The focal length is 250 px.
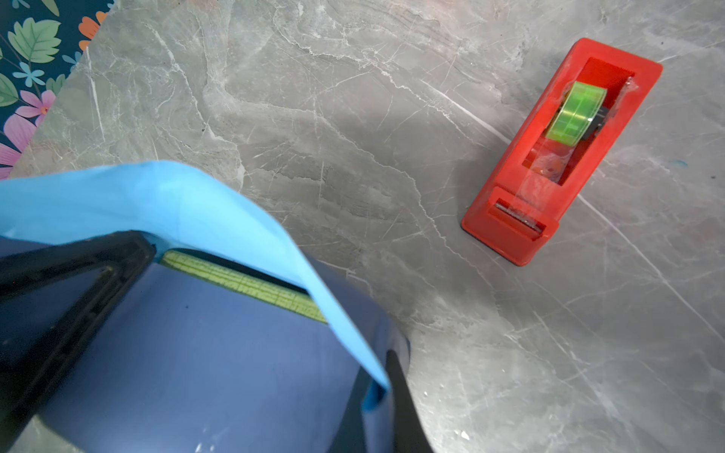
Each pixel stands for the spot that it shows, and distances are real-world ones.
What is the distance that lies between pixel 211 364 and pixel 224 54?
0.398 m

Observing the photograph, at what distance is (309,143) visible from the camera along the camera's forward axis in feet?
0.943

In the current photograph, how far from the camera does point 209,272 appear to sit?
0.116 m

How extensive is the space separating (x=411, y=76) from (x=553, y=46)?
150mm

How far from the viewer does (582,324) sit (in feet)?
0.647

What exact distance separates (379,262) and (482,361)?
0.112 metres

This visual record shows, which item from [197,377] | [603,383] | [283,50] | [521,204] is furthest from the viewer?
[283,50]

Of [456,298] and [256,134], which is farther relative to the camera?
[256,134]

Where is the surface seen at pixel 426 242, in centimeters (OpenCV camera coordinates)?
(4.3, 2.1, 23.5)

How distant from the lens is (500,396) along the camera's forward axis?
19.4 centimetres

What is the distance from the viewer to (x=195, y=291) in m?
0.113

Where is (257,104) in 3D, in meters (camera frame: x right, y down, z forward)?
(-0.155, -0.136, 0.318)

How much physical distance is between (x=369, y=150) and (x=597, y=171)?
0.212 meters

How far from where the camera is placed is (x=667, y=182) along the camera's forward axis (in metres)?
0.214

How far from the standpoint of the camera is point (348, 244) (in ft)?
0.811

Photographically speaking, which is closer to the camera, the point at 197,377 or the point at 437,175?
the point at 197,377

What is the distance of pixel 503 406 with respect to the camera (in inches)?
7.55

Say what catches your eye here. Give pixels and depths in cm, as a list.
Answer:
- green roll (580, 111): 16.6 cm
